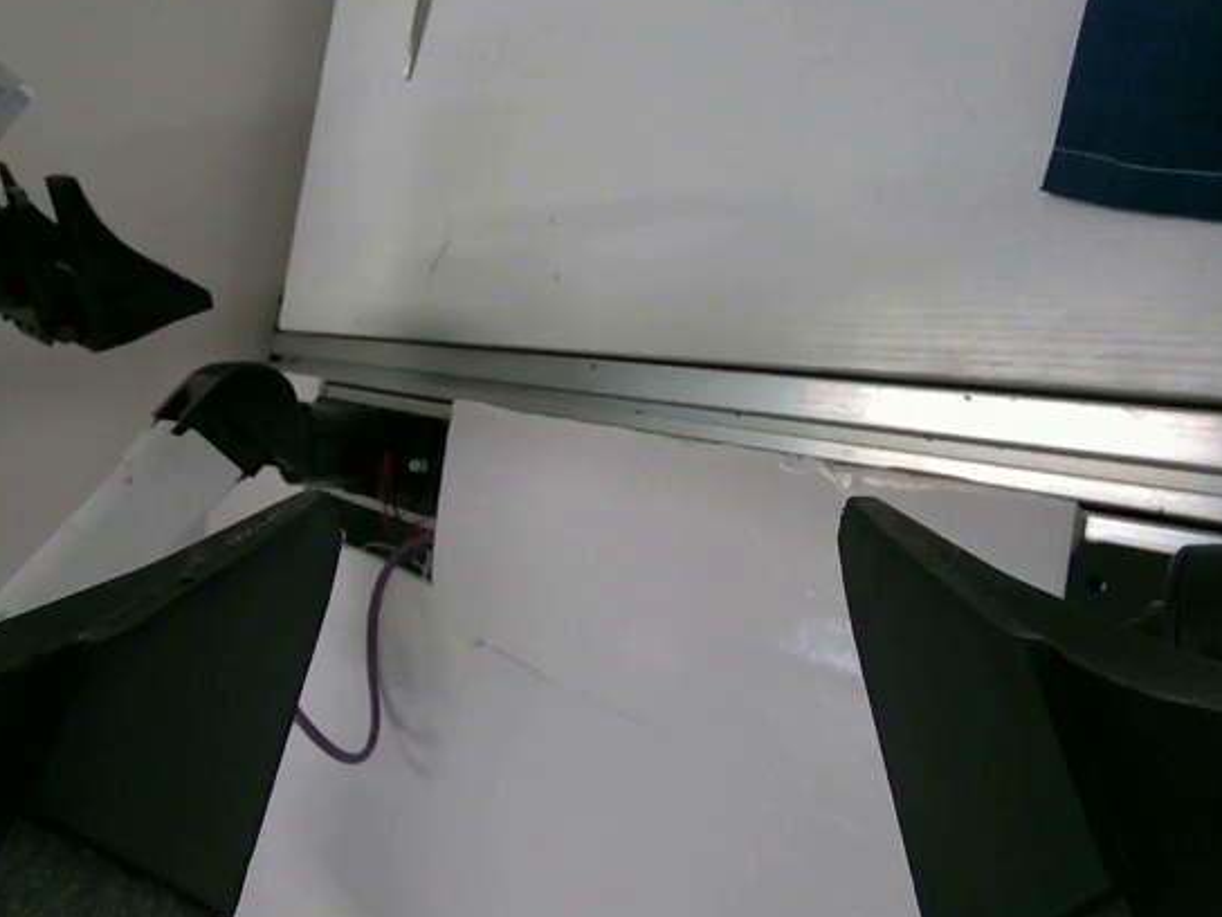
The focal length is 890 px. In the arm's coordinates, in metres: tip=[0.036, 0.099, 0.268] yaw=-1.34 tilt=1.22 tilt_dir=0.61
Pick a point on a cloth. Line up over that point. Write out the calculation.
Cloth: pixel (1207, 66)
Going straight down, the gripper lands at: (1097, 537)
Offset right in the picture ≈ 0.055 m
Offset up in the picture ≈ 0.161 m
Picture right, in the arm's axes = (cos(yaw), sin(yaw)) = (cos(-1.34), sin(-1.34)) = (0.229, -0.973)
Picture up, in the arm's axes = (-sin(yaw), cos(yaw)) = (0.973, 0.229)
Move = offset right × picture right + offset up × picture up = 0.055 × (0.229, -0.973) + 0.161 × (0.973, 0.229) = (0.169, -0.017) m
Target = tip + move = (0.036, 0.099) + (0.169, -0.017) = (0.205, 0.082) m
Length of the move = √(0.169² + (-0.017)²) = 0.170 m
Lined up already (within 0.02 m)? 0.170 ≥ 0.02, so no
